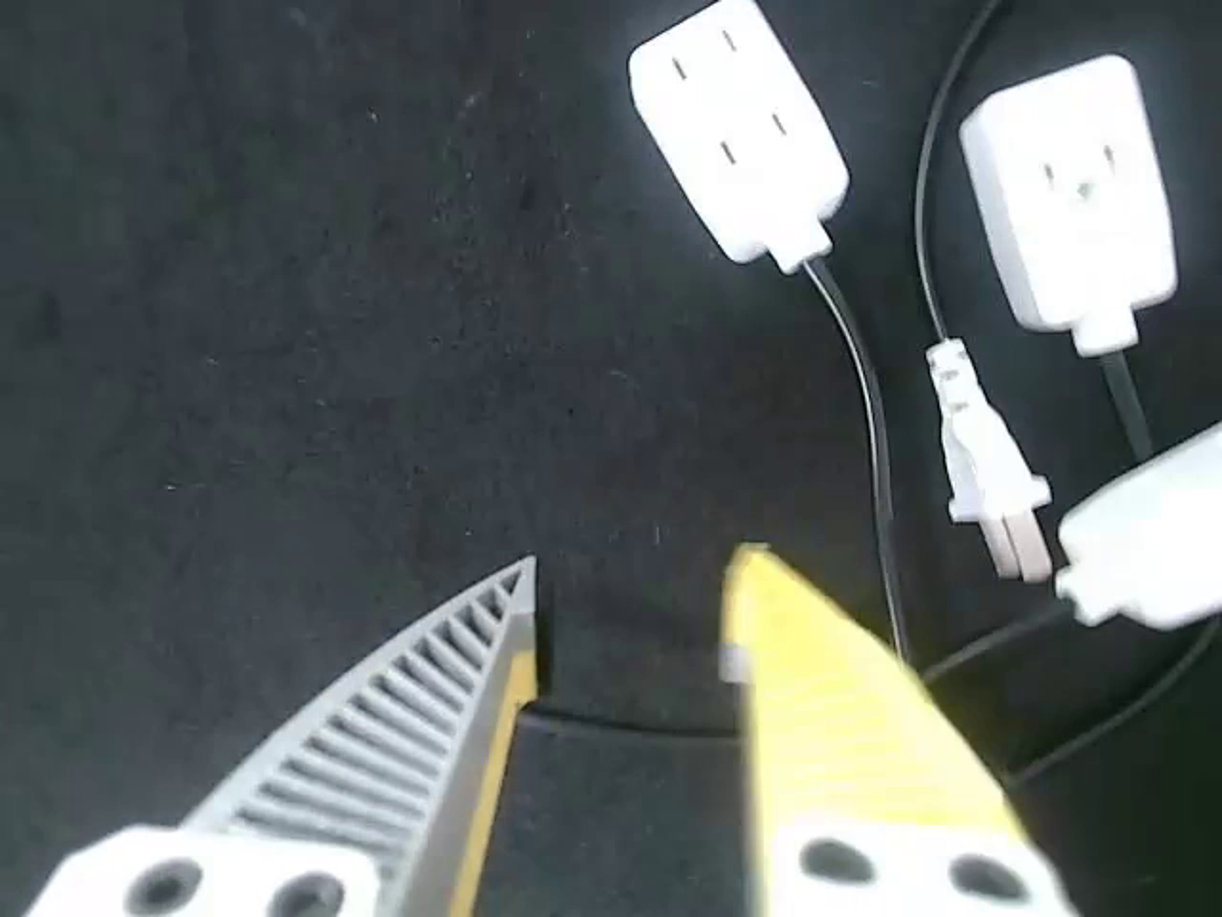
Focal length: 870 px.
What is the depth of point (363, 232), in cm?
20.5
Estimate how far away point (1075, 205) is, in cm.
17.5
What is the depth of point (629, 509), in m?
0.205
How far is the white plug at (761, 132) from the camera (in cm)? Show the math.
Real size ~ 3.1 cm
Endpoints: (678, 181), (814, 103)
Apparent size = sqrt((814 - 678)**2 + (181 - 103)**2) = 157 px
Distance from the camera = focal length * real size / apparent size = 870 * 3.1 / 157 = 17.2 cm
